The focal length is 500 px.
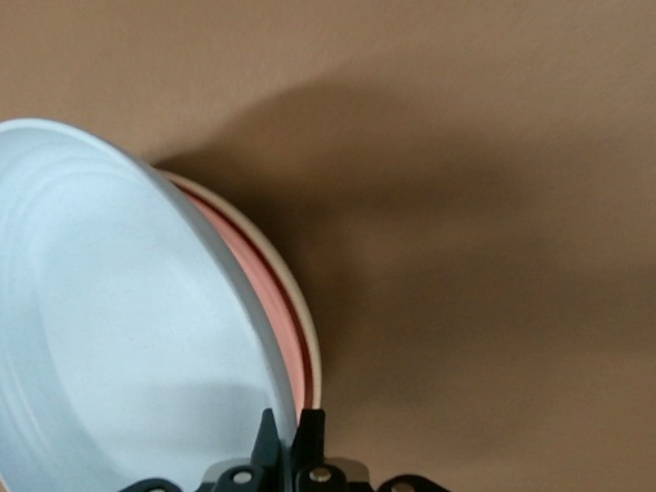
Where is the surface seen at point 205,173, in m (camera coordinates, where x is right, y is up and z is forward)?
(-0.061, 0.036, 0.249)

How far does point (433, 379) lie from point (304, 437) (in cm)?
11.0

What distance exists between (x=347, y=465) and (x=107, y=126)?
0.728 ft

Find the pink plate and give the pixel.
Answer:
(279, 313)

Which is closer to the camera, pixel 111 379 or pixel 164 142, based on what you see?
pixel 111 379

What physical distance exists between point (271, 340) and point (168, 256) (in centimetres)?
6.3

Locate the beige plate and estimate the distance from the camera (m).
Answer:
[315, 357], 0.220 m

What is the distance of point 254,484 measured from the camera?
113 millimetres

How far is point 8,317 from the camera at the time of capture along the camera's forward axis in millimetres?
221

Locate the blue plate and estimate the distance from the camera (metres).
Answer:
(92, 332), 0.211 metres

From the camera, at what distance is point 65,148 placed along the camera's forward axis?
0.173m

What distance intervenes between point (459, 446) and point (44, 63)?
302mm

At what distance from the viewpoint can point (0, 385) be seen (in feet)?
0.747

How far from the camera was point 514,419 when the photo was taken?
0.224 meters

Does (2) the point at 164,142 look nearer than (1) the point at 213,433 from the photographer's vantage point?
No

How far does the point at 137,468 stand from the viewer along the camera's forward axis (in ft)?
0.713

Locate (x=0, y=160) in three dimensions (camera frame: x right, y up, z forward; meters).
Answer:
(-0.117, 0.031, 0.177)

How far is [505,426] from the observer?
0.227 meters

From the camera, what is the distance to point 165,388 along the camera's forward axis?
0.202 m
